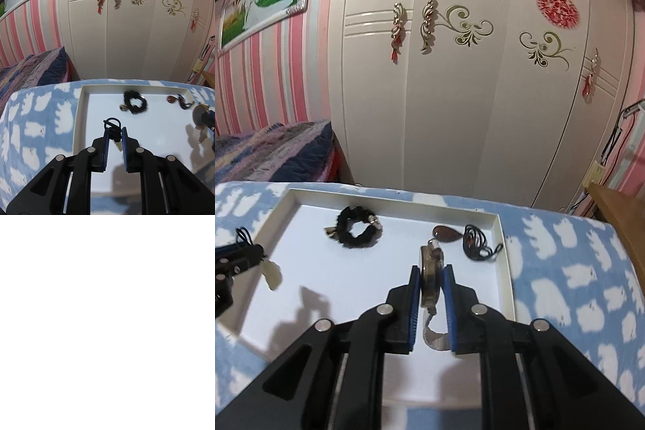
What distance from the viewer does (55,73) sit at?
2.304ft

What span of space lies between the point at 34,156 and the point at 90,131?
0.150 metres

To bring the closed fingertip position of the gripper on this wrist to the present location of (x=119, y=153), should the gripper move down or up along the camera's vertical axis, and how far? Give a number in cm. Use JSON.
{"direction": "down", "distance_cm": 5.9}

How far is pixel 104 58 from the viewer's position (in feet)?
2.999

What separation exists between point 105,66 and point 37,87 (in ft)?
2.653

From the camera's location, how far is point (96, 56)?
34.86 inches

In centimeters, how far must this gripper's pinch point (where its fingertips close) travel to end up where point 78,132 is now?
9.5

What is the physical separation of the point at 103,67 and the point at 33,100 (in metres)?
0.852

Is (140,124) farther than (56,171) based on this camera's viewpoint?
Yes

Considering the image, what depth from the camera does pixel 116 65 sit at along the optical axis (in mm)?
980

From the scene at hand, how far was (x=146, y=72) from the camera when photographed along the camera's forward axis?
1.043m

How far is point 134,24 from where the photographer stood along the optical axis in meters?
0.627

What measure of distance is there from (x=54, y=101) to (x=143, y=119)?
238 millimetres

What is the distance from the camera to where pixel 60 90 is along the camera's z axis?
278 millimetres

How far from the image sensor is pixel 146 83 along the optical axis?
0.993 feet

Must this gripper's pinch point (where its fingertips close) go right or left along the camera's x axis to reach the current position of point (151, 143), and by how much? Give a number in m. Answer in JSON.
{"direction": "right", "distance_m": 0.084}

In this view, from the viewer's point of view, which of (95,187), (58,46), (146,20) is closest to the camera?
(95,187)

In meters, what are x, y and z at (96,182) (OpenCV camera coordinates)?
(-0.024, 0.139, 0.151)

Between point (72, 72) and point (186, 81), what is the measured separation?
5.047ft

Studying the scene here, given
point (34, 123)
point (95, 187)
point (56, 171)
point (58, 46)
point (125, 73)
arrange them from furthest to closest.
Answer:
point (58, 46), point (125, 73), point (34, 123), point (95, 187), point (56, 171)

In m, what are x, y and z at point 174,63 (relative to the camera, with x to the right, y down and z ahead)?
(0.765, -0.506, 0.904)

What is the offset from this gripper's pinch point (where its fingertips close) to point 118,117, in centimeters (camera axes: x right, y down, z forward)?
(1.5, -1.0, 10.2)

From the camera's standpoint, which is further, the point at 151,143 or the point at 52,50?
the point at 52,50

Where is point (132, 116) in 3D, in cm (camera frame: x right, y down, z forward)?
(5.8, 2.2, 23.4)

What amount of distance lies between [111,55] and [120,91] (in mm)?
769

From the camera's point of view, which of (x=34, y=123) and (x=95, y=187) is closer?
(x=95, y=187)

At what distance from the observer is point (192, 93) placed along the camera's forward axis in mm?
285
